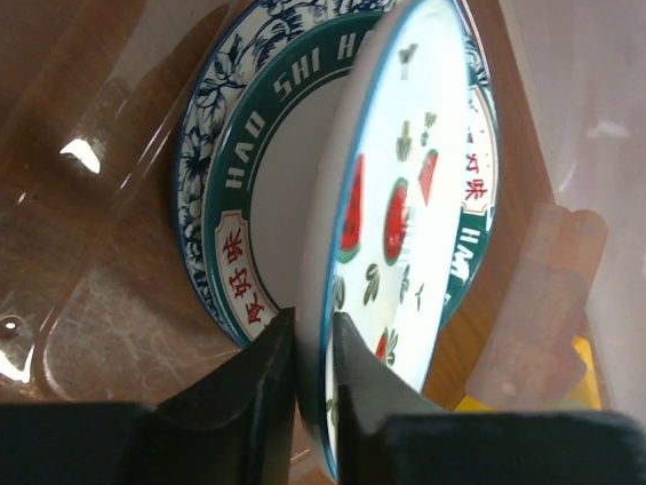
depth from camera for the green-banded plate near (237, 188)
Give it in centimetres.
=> approximately 19.9 cm
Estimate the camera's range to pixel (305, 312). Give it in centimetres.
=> approximately 11.0 cm
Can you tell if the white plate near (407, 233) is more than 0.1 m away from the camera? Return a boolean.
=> true
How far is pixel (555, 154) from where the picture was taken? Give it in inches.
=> approximately 14.5 in
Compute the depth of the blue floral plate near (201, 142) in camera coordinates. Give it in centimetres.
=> approximately 18.9 cm
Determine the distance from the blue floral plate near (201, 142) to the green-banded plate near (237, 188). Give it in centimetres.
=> approximately 2.4 cm
